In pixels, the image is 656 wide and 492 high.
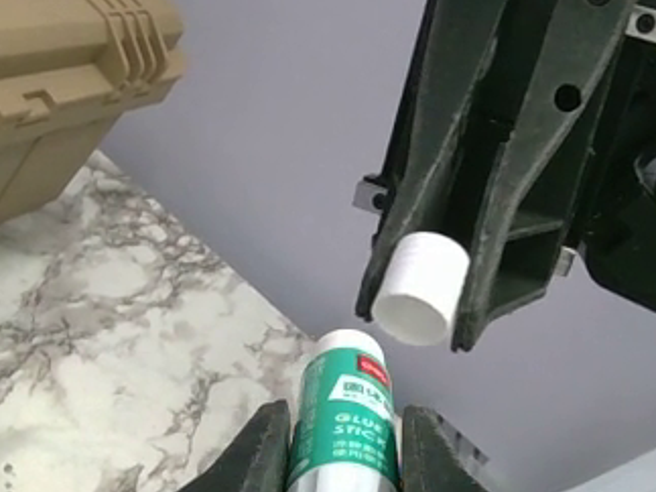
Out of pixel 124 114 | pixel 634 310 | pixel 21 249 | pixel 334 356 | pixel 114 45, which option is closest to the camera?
pixel 334 356

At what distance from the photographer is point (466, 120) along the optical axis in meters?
0.24

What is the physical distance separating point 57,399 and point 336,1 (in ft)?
1.42

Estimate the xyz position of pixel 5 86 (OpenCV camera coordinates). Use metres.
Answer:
(-0.184, -0.090, 0.478)

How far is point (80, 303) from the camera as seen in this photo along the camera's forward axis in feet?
2.22

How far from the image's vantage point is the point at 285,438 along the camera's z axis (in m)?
0.13

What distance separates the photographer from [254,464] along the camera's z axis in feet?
0.36

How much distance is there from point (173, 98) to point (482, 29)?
25.41 inches

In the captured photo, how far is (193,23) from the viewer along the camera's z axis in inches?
31.90

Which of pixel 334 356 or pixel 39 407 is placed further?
pixel 39 407

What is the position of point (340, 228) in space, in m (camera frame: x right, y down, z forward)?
(0.014, -0.017, 0.847)

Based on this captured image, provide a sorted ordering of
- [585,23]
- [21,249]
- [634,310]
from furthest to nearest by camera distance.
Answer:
1. [634,310]
2. [21,249]
3. [585,23]

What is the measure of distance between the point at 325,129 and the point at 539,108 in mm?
595

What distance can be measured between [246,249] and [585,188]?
0.64 metres

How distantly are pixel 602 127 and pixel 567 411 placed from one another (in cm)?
66.3

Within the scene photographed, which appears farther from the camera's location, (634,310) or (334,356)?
(634,310)

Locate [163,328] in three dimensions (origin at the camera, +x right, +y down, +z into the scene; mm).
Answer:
(-146, 75, 720)

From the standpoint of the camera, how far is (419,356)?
2.909 ft

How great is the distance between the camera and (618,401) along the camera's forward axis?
0.84 metres

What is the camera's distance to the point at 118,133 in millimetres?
873

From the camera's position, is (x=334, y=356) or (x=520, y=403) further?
(x=520, y=403)

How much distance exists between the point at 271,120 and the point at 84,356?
1.030 ft

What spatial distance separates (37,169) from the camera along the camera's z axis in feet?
2.10
